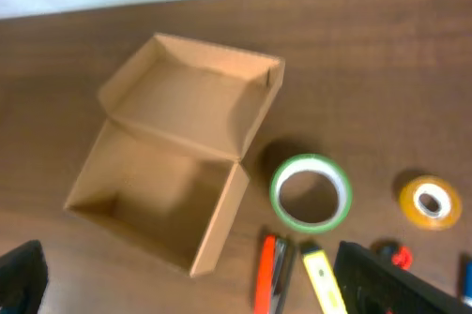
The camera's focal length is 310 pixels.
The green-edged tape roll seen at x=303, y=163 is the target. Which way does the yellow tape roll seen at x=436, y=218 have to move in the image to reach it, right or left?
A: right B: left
B
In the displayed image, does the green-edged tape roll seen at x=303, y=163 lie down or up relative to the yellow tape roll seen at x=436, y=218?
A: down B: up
B
